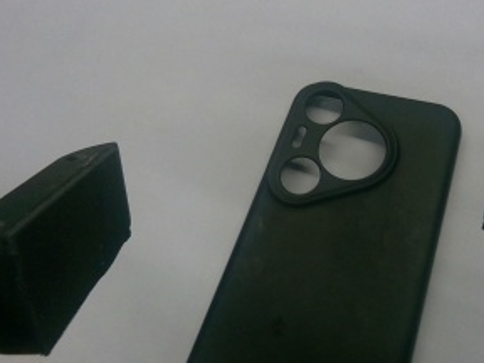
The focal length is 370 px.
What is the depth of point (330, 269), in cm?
14.1
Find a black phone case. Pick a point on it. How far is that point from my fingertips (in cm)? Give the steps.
Where the fingertips would meet: at (309, 182), depth ≈ 11.2 cm
Black phone case: at (318, 298), depth ≈ 13.7 cm
Ahead = object depth − fingertip depth = 13.7 − 11.2 = 2.5 cm
Right of the fingertips ≈ 0.6 cm
Down from the fingertips ≈ 4.5 cm
Distance = √(ahead² + right² + down²) = √(2.5² + 0.6² + 4.5²) = 5.2 cm
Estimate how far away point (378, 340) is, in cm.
12.7
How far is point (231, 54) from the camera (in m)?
0.215
